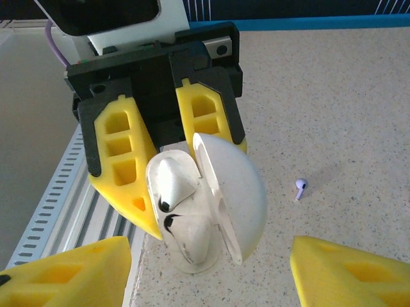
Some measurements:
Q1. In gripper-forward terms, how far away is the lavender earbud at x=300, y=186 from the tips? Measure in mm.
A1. approximately 223 mm

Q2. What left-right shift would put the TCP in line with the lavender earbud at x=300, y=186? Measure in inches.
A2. right 5.1 in

